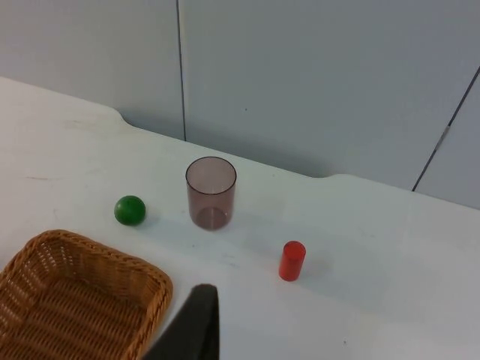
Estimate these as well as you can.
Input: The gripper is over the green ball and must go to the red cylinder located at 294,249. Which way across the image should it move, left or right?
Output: right
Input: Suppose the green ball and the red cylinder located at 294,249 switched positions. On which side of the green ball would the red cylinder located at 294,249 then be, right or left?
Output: left
